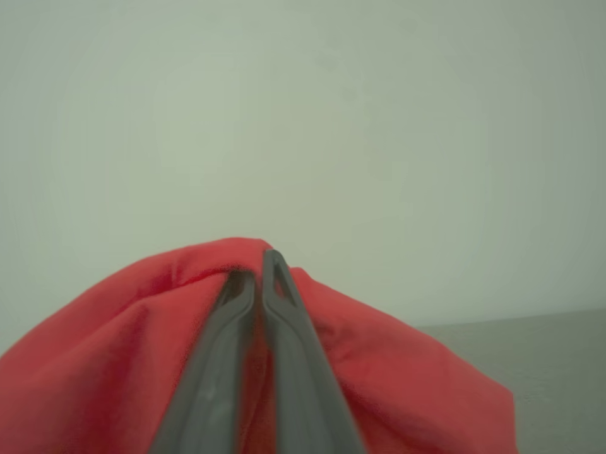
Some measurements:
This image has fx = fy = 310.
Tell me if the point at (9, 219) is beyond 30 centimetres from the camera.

Yes

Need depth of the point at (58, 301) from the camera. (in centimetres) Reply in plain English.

From the viewpoint of this photo, the point at (58, 301) is 52.7 centimetres away.

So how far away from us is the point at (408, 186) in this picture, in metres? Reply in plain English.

From the viewpoint of this photo, the point at (408, 186) is 0.523 metres away.

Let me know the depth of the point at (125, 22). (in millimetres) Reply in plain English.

From where the picture was taken, the point at (125, 22) is about 433 millimetres away.

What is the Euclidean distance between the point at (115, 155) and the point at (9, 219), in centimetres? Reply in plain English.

The real-world distance between the point at (115, 155) and the point at (9, 219) is approximately 23.8 centimetres.

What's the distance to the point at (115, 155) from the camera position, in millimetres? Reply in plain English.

The camera sees the point at (115, 155) at a depth of 476 millimetres.

